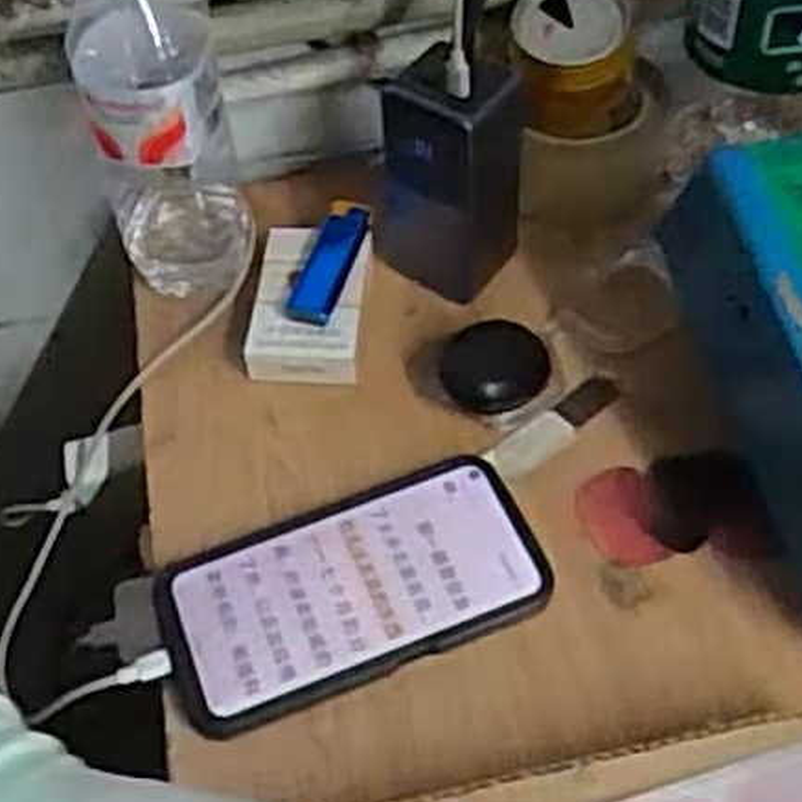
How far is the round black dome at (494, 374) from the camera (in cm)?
59.6
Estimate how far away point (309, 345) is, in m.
0.62
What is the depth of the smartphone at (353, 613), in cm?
52.8
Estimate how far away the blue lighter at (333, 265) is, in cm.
63.5
